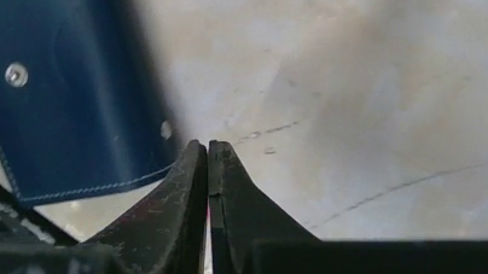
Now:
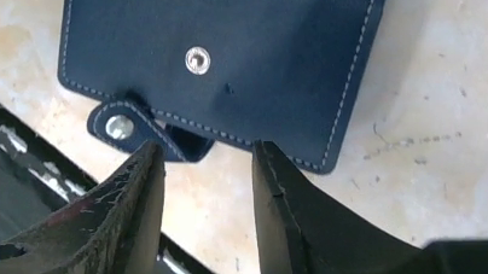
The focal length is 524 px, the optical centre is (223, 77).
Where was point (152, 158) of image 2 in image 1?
on the gripper
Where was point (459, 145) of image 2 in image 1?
[297, 133]
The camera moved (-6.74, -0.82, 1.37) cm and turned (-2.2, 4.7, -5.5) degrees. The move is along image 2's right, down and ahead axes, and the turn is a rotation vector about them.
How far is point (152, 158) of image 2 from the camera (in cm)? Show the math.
Same point in image 1: it moves with the camera, so can't triangulate
Estimated depth ≈ 12.7 cm
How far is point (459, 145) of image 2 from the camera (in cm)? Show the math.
Same point in image 1: (297, 133)
Lens distortion: small
Corrected for the turn = (297, 133) rotated by (2.2, -4.7, 5.5) degrees = (249, 117)
Parallax in x = 249 − 459 = -210 px
Pixels from centre = 249 − 223 = 26 px
Depth = (focal length × move right − pixels from centre × move ahead) ÷ parallax = (524 × (-6.74) − 26 × 1.37) ÷ (-210) = (-3531.76 − 35.62) ÷ (-210) = -3567.38 ÷ (-210) = 17.0 cm
